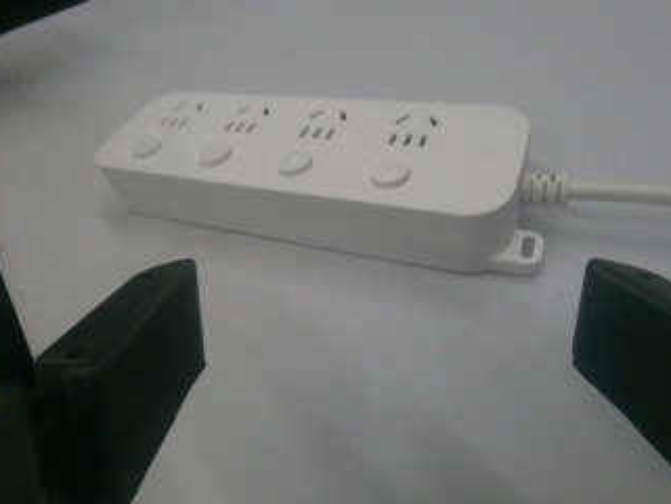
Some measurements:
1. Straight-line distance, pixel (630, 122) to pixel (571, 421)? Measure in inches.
6.1
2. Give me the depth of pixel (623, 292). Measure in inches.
3.2
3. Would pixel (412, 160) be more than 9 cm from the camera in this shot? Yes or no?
Yes.
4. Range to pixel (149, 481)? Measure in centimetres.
14.4
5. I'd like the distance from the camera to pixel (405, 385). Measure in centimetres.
15.0
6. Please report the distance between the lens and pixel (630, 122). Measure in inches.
8.5
